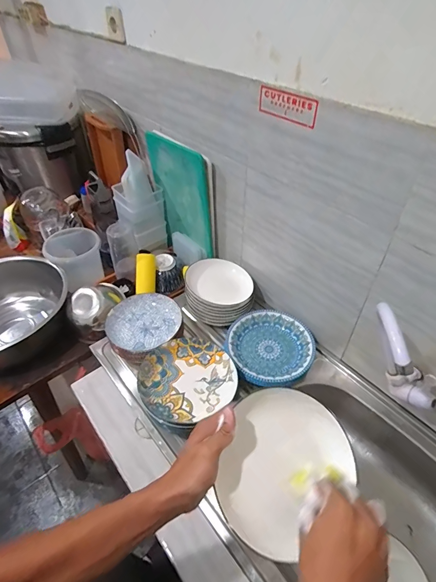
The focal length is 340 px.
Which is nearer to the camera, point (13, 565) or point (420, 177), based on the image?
point (13, 565)

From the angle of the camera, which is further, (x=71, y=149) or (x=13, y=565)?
(x=71, y=149)

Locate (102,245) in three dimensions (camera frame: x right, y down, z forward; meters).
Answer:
(-0.394, -0.155, 1.158)

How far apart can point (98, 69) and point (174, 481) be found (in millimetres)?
1401

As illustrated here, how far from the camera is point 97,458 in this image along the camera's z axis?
143.3cm

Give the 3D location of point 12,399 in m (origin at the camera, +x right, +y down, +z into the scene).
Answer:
(-0.541, 0.284, 0.896)

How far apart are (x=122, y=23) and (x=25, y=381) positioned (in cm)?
105.2

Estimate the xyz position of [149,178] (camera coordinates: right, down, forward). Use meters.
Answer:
(-0.230, -0.376, 1.142)

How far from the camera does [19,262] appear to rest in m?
1.079

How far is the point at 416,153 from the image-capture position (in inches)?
21.36

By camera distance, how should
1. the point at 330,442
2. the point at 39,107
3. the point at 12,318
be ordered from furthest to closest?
the point at 39,107 → the point at 12,318 → the point at 330,442

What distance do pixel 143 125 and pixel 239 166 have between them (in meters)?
0.460

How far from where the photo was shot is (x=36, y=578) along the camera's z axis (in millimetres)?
355

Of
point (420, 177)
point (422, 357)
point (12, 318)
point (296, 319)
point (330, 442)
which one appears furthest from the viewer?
point (12, 318)

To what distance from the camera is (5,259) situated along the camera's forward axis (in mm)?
1073

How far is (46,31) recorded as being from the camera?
1452 mm

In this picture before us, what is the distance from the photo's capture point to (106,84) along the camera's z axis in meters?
1.240

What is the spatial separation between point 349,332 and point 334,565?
561 mm

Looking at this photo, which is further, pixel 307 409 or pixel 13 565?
pixel 307 409

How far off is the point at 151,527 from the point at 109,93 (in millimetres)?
1325

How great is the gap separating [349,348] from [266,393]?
0.447 metres

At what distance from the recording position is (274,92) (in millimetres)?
685

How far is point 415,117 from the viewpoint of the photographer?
1.712ft
